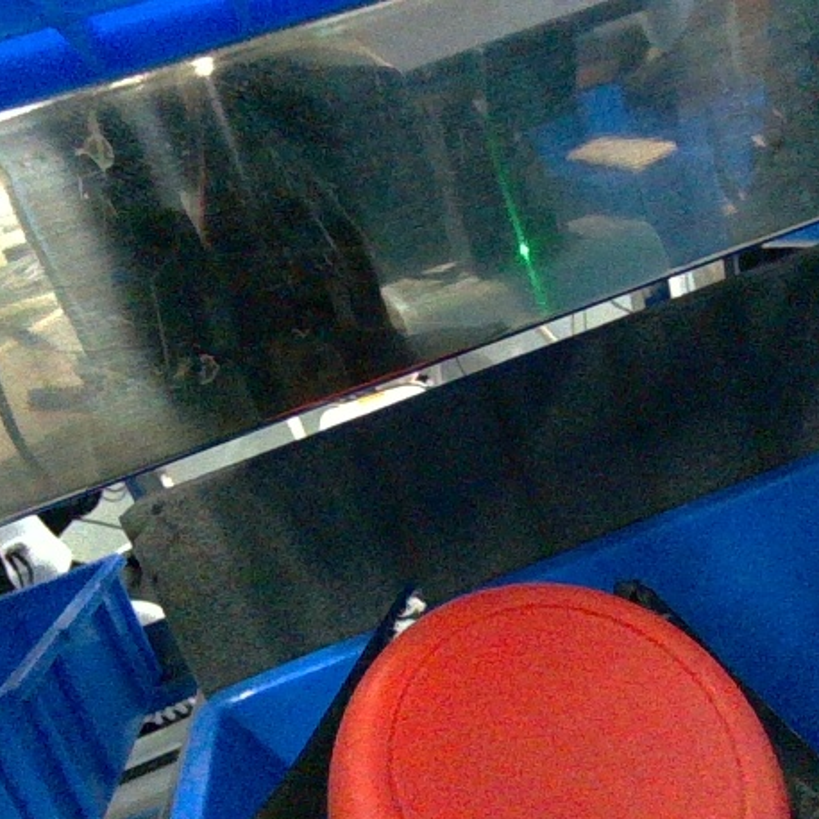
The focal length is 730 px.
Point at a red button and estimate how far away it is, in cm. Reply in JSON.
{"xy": [558, 734], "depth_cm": 6.5}
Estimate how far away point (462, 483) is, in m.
0.400
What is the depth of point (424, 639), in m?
0.068
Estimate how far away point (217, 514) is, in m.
0.380
